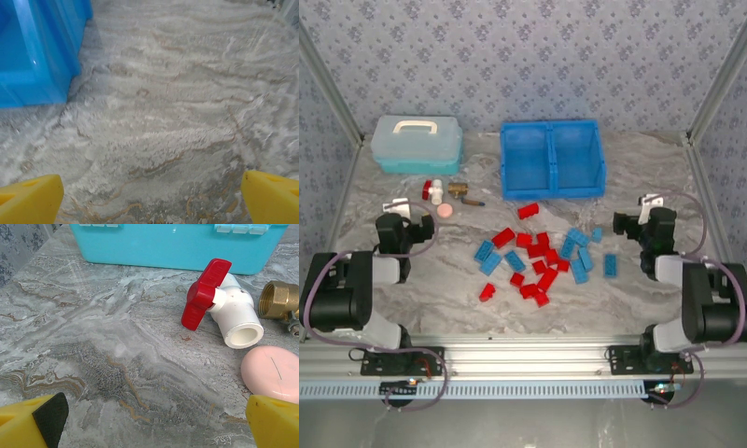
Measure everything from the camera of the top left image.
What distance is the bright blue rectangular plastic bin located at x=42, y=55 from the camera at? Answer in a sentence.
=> Relative to the camera, the bright blue rectangular plastic bin located at x=42, y=55 sits at a depth of 143 mm.
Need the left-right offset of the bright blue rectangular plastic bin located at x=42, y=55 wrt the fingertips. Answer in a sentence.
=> The side offset from the fingertips to the bright blue rectangular plastic bin located at x=42, y=55 works out to 86 mm left.
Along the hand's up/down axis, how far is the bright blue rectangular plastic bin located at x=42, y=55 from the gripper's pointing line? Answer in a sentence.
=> In the end effector frame, the vertical misalignment between the approach axis and the bright blue rectangular plastic bin located at x=42, y=55 is 51 mm up.
